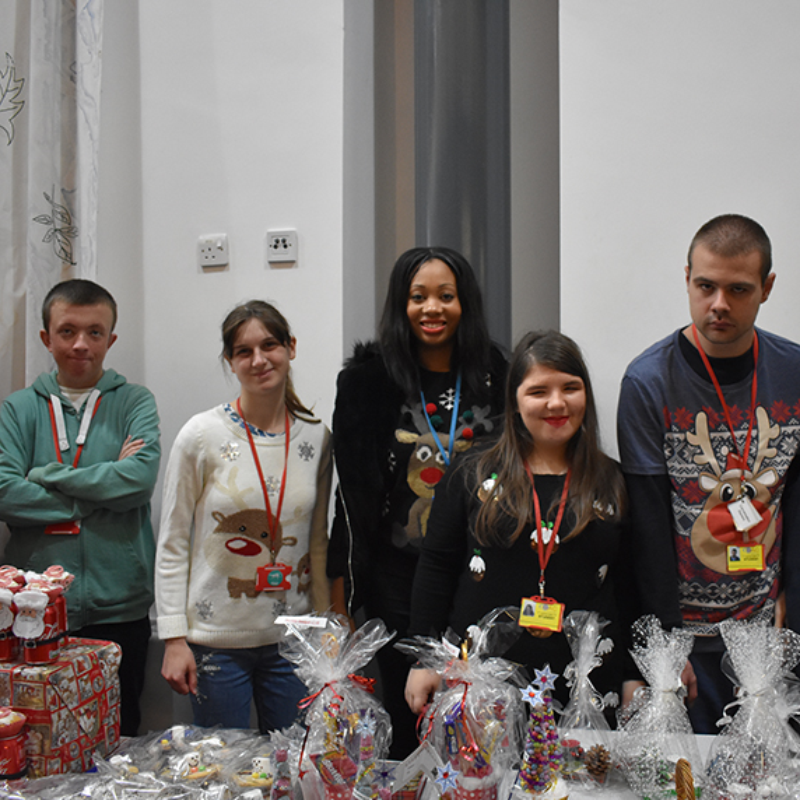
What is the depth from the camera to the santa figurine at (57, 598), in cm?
151.5
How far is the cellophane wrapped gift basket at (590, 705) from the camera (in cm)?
144.3
